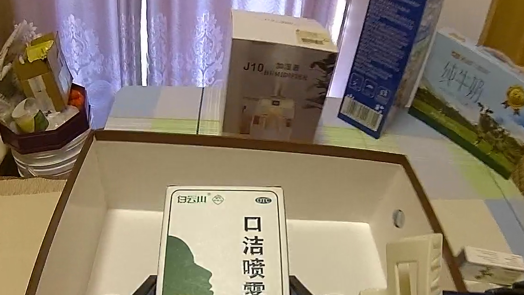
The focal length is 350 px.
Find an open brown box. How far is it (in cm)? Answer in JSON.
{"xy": [73, 202], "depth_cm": 28.3}
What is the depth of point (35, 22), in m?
1.210
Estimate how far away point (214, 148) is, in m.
0.340
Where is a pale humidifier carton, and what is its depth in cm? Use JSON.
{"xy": [277, 76], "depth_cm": 40.5}
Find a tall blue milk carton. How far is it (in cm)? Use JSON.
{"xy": [389, 57], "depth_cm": 47.9}
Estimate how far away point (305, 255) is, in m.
0.386
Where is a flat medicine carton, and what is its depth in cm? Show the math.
Location: (225, 281)
Edges: (157, 281), (288, 282)
Apparent span = √((288 - 157)² + (282 - 281)²) = 131 px
Real span ≈ 5.1 cm
Distance = focal length × real span / apparent span = 350 × 5.1 / 131 = 13.6 cm
